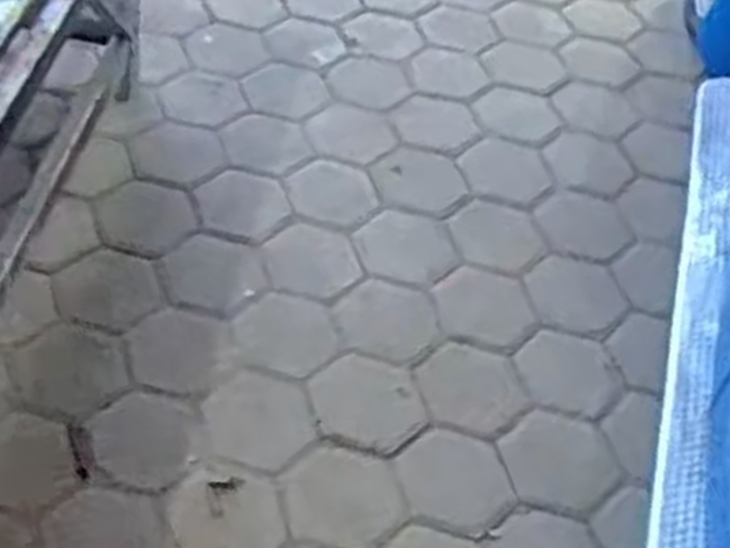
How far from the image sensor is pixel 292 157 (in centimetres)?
229.5

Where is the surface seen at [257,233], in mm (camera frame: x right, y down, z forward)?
(-217, -82, 2140)

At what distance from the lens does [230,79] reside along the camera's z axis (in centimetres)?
244.1

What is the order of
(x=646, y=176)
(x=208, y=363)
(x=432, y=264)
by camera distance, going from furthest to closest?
(x=646, y=176) > (x=432, y=264) > (x=208, y=363)

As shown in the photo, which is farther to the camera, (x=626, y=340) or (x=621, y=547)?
(x=626, y=340)

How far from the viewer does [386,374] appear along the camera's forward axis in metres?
1.991

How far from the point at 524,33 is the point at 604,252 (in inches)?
25.84

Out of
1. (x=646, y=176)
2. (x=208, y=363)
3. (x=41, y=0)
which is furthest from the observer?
(x=646, y=176)

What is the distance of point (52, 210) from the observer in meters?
1.991

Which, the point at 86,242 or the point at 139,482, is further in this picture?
the point at 86,242

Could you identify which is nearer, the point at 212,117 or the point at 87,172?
the point at 87,172

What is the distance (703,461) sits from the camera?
5.382 ft

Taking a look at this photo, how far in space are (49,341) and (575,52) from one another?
1457 mm

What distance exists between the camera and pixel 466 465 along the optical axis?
1.887m

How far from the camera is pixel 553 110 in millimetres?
2505

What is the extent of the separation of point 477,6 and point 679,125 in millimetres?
563

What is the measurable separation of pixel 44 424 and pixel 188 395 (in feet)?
0.853

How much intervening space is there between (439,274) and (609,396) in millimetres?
396

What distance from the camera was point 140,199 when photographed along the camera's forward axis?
210.4 cm

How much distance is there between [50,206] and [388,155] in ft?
2.450

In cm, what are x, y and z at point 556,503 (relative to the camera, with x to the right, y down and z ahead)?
(31.7, 38.4, 184.5)

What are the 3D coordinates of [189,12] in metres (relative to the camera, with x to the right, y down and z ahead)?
(-0.425, -0.634, 2.561)

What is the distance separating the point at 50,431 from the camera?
69.12 inches
